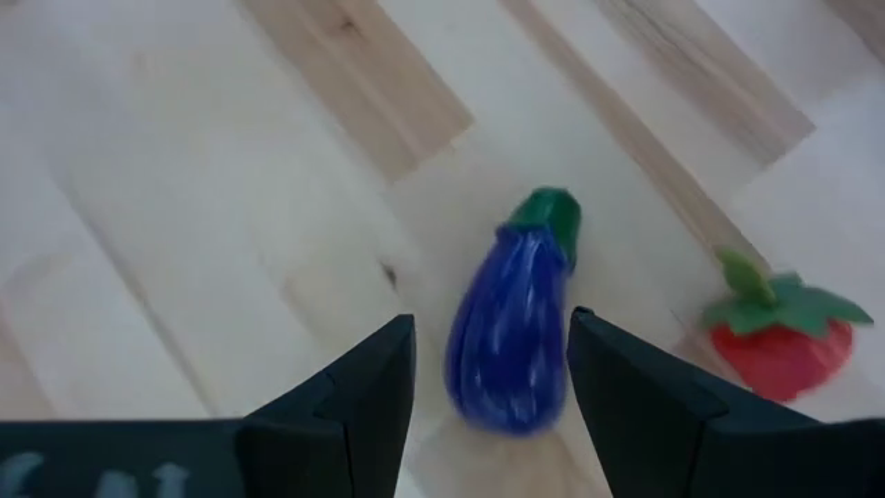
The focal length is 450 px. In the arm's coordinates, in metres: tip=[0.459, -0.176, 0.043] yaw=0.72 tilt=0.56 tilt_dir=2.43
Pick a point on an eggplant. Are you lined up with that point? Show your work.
Eggplant: at (512, 332)
Spot straight below the gripper: (488, 333)
Error right in the picture ≈ 0.006 m
Error up in the picture ≈ 0.000 m
Picture right, in the arm's axes = (cos(yaw), sin(yaw)) = (cos(0.72), sin(0.72)) = (0.752, 0.659)
Picture up, in the arm's axes = (-sin(yaw), cos(yaw)) = (-0.659, 0.752)
Move = error right × picture right + error up × picture up = 0.006 × (0.752, 0.659) + 0.000 × (-0.659, 0.752) = (0.005, 0.004) m
Target = tip + move = (0.459, -0.176) + (0.005, 0.004) = (0.464, -0.172) m
Length of the move = √(0.005² + 0.004²) = 0.006 m
Lined up (within 0.02 m)? 0.006 < 0.02, so yes
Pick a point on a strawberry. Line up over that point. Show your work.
Strawberry: at (775, 346)
Spot straight below the gripper: (488, 333)
Error right in the picture ≈ 0.076 m
Error up in the picture ≈ -0.004 m
Picture right, in the arm's axes = (cos(yaw), sin(yaw)) = (cos(0.72), sin(0.72)) = (0.752, 0.659)
Picture up, in the arm's axes = (-sin(yaw), cos(yaw)) = (-0.659, 0.752)
Move = error right × picture right + error up × picture up = 0.076 × (0.752, 0.659) + (-0.004) × (-0.659, 0.752) = (0.060, 0.047) m
Target = tip + move = (0.459, -0.176) + (0.060, 0.047) = (0.519, -0.129) m
Length of the move = √(0.060² + 0.047²) = 0.076 m
Lined up before moving (within 0.02 m)? 0.076 ≥ 0.02, so no
